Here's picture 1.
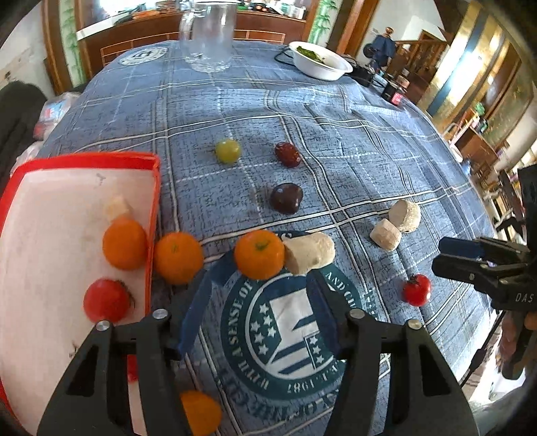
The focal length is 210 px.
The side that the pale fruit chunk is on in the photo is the right.
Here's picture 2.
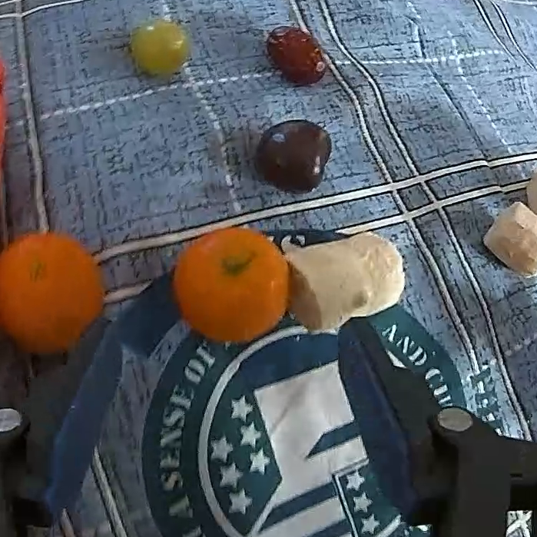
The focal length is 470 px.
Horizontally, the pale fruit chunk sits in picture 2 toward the right.
